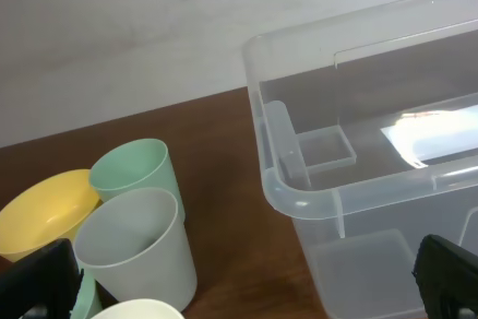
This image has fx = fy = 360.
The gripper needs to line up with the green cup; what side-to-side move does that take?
left: 11.9 centimeters

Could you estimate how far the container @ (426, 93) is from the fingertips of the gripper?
about 39.6 centimeters

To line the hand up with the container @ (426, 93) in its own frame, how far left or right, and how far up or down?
right: 20.9 centimeters; down: 7.3 centimeters

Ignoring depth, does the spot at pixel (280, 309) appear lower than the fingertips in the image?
yes

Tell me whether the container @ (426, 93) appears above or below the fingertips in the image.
above

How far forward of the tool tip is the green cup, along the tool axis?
about 23.7 centimeters

